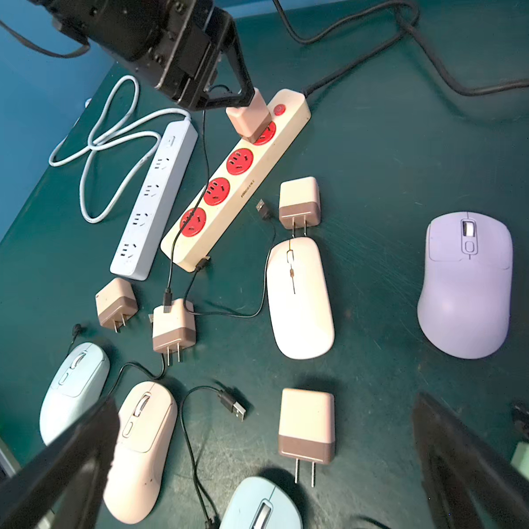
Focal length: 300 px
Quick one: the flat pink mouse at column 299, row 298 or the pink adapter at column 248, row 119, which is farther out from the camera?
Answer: the pink adapter
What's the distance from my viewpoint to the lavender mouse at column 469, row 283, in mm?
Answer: 223 mm
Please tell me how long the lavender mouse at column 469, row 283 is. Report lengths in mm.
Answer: 113 mm
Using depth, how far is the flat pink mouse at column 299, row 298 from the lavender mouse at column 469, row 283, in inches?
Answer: 5.2 in
